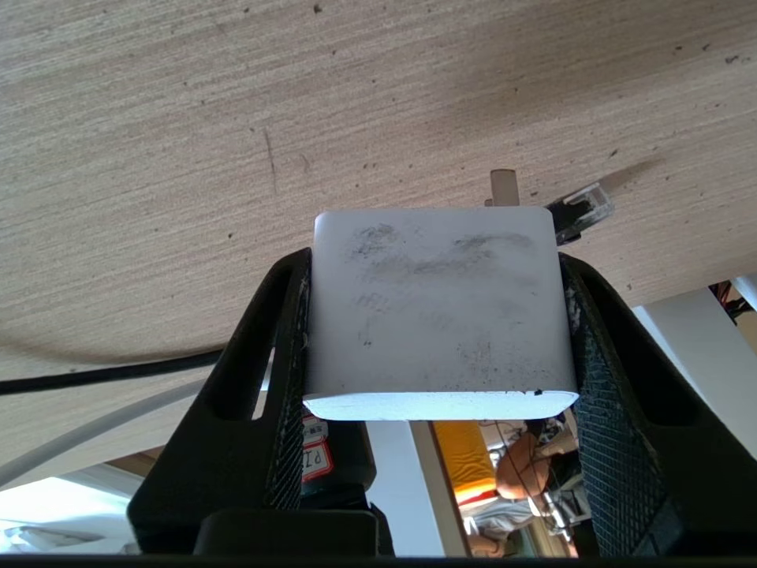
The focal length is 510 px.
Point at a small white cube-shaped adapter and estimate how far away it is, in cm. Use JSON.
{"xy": [439, 336], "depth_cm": 10.8}
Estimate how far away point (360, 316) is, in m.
0.11
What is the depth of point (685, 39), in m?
0.16
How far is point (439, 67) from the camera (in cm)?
14.8
